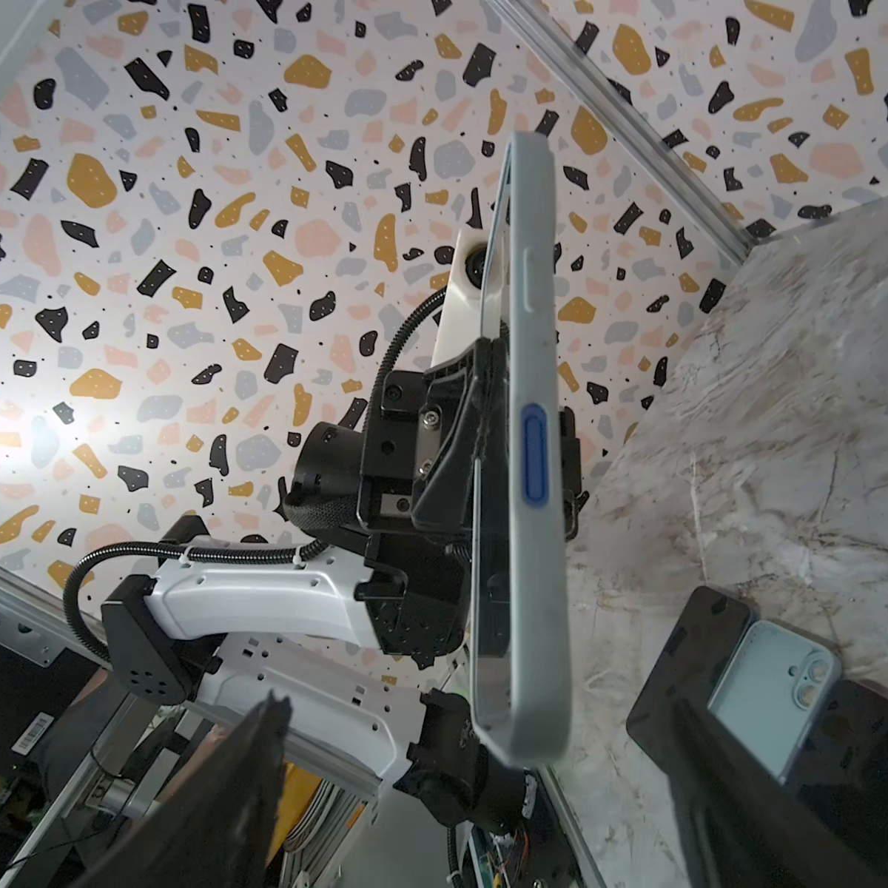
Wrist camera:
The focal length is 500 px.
Q: Find the distance between the phone case at column 780, row 676 and the camera. (in m)
A: 0.375 meters
Q: Project the fingertip-to-blue button at column 533, row 417 vector onto the approach axis: how long is it, in m?
A: 0.033 meters
Q: How far is the blue button at column 533, row 417 from the tool's pointing line, up or down, in the wrist camera image, in m?
A: Up 0.044 meters
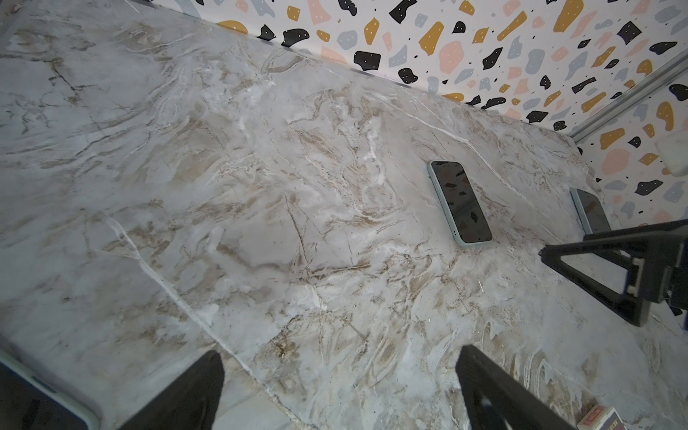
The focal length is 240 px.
Q: Find the distance between the phone case at column 431, row 172 and the camera. (in m)
A: 0.419 meters
